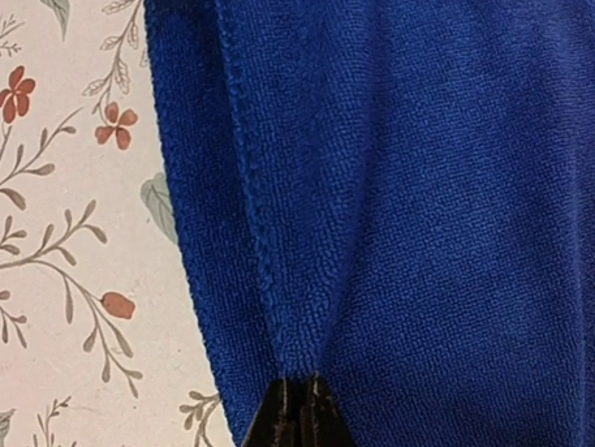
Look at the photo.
The up/down offset of the blue cloth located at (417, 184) from the tool axis, in the gripper frame, is 3.4 cm up.
Compared with the jaws, the blue cloth is off to the right.
